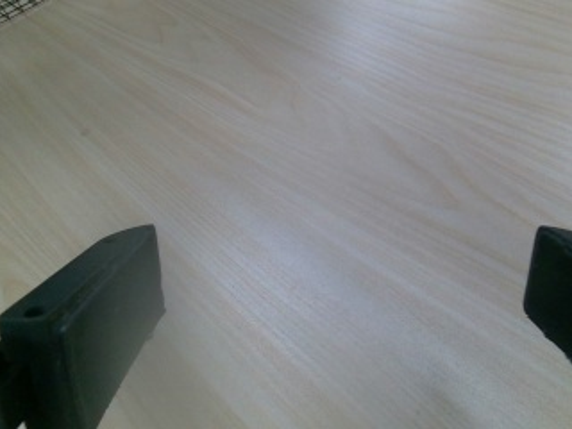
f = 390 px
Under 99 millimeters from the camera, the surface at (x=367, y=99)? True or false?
False.
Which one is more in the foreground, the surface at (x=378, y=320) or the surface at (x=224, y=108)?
The surface at (x=378, y=320).
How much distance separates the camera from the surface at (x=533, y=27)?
Roughly 241 millimeters.
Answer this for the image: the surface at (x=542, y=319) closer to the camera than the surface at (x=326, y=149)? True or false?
True.
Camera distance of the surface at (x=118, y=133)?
Roughly 243 millimeters.
